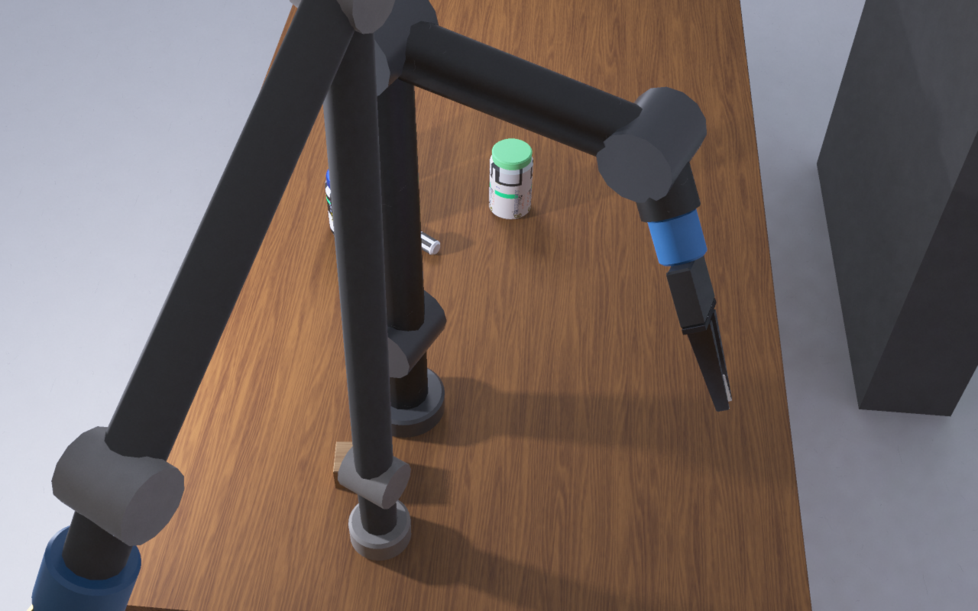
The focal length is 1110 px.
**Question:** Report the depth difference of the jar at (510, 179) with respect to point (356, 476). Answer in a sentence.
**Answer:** The camera's distance to the jar at (510, 179) is greater than its distance to point (356, 476) by 0.44 meters.

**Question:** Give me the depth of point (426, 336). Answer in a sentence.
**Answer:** In camera coordinates, point (426, 336) has a depth of 1.36 meters.

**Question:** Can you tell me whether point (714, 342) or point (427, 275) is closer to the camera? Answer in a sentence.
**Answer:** Between point (427, 275) and point (714, 342), the nearer to the camera turns out to be point (714, 342).

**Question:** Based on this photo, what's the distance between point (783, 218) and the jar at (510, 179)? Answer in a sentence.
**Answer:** A straight line from point (783, 218) to the jar at (510, 179) would be 1.36 meters long.

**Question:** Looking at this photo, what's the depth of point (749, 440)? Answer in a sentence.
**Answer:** The scene depth at point (749, 440) is 1.46 meters.

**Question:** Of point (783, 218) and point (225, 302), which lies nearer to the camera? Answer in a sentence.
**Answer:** Between point (225, 302) and point (783, 218), the nearer to the camera turns out to be point (225, 302).

